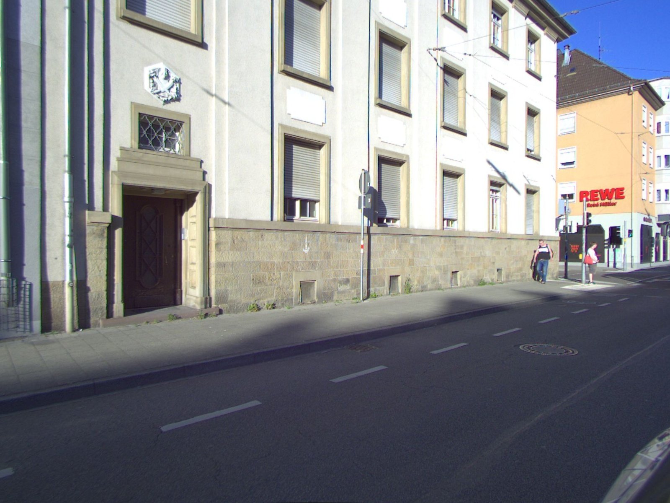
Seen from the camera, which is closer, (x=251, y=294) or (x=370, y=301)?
(x=251, y=294)

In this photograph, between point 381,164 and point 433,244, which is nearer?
point 381,164

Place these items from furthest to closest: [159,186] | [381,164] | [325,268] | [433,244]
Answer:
[433,244]
[381,164]
[325,268]
[159,186]

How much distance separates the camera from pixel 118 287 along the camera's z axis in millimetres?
7002

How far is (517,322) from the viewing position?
856 cm

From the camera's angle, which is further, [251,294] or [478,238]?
[478,238]

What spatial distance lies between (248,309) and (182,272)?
155 centimetres

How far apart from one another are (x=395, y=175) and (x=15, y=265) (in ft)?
31.3

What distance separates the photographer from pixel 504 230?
16492 mm

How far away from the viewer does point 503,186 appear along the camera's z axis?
16535 millimetres

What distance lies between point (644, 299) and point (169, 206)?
1349cm

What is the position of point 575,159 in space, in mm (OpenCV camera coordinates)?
(20770, -7641, 36932)

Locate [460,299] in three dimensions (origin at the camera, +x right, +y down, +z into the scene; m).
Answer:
(3.30, 1.21, 11.11)

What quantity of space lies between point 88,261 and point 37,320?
1.09m

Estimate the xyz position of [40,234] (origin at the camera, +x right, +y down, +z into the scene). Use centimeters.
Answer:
(-450, -24, 616)

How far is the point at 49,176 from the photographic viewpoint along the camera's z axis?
624 centimetres

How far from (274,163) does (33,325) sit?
5363mm

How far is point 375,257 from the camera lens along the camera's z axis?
11379 millimetres

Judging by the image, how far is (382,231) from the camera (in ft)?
37.8

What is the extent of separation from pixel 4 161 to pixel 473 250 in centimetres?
1334

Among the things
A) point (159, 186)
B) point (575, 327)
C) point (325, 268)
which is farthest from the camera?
point (325, 268)

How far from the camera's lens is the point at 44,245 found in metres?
6.23

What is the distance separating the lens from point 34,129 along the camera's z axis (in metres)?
6.08
